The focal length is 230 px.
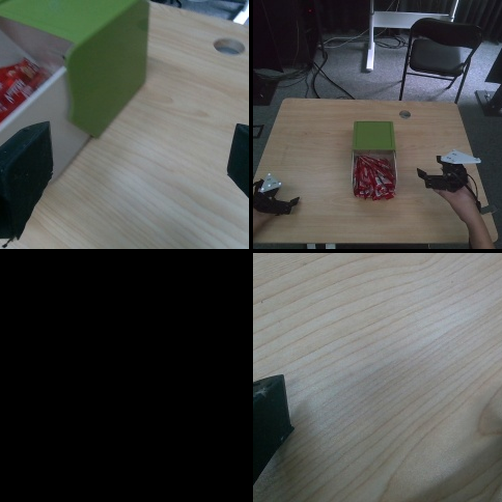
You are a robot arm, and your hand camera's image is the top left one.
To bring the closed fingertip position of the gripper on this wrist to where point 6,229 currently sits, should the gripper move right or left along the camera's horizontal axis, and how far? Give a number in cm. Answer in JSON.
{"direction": "left", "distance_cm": 4.0}

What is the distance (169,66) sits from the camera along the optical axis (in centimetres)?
35.5

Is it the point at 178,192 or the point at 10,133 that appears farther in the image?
the point at 178,192

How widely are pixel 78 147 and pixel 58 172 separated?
34mm

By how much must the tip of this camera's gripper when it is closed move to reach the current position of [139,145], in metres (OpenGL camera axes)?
(0.012, -0.018, -0.152)

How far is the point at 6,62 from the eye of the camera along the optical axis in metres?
0.267

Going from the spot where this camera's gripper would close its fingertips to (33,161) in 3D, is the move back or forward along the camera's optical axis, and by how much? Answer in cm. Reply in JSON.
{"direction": "back", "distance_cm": 3.7}

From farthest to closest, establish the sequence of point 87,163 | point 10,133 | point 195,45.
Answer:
point 195,45
point 87,163
point 10,133

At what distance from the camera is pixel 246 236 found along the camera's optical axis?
205 mm

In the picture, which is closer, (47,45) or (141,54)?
(47,45)

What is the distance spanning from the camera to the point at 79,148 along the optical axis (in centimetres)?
25.6

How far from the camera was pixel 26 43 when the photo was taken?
0.866 ft

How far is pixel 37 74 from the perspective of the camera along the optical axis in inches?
9.13

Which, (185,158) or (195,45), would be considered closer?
(185,158)

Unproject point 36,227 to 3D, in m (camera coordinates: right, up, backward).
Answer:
(-0.083, -0.098, -0.210)

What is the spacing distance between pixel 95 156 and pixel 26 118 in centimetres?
11.2

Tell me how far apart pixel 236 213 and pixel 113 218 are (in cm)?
11.7

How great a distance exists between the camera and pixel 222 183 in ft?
0.772

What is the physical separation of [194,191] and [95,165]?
108 mm

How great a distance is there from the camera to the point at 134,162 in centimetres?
25.1

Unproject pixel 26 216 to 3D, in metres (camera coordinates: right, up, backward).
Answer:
(-0.032, -0.030, -0.072)

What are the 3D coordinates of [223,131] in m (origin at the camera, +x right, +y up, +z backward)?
(0.120, -0.008, -0.276)

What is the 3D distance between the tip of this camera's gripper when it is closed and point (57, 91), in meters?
0.092

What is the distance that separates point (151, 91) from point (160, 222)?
0.577 ft

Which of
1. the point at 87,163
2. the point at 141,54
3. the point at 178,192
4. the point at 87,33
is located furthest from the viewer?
the point at 141,54

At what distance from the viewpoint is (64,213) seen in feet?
0.716
